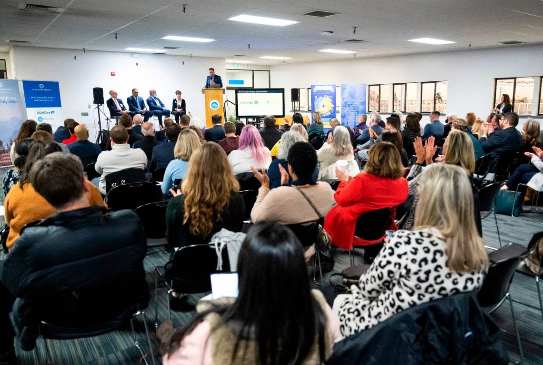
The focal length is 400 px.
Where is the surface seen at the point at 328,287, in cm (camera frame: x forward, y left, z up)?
(235, -33, -61)

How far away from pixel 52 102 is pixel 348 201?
12401mm

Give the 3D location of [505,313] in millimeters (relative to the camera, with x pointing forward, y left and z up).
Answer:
(3119, -1823, -1020)

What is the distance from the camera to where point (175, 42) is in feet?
38.6

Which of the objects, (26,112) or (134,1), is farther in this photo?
(26,112)

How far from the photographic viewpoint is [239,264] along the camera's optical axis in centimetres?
112

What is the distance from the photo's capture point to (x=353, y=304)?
1898mm

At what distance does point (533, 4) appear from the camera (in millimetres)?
6746

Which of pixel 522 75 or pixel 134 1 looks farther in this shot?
pixel 522 75

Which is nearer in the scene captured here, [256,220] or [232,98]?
[256,220]

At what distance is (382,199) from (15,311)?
8.17 feet

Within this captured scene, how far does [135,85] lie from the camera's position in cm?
1485

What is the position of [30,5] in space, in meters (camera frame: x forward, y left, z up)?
(6.81, 4.10, 3.01)

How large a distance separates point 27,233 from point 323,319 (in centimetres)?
146

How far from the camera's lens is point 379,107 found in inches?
696

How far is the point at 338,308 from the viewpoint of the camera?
1.97m

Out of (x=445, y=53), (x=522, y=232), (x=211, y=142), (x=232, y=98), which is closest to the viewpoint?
(x=211, y=142)

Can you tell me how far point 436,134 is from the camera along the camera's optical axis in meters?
8.97

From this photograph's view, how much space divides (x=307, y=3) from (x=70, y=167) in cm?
586

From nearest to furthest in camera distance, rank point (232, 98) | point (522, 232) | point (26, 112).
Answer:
point (522, 232)
point (26, 112)
point (232, 98)

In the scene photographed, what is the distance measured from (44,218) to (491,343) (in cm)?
260

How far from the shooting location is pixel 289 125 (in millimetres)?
11172

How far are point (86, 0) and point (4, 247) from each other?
4869 millimetres
